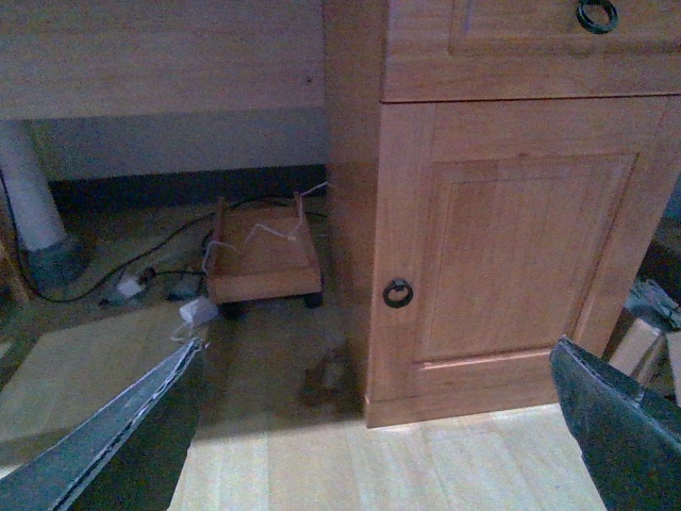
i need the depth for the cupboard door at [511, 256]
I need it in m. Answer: 0.562 m
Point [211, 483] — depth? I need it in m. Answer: 0.636 m
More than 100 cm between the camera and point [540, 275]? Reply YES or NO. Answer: NO
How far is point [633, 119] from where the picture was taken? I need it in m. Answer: 0.483 m
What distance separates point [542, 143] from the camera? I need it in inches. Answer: 18.9 in
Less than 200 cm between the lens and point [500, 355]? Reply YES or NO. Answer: YES
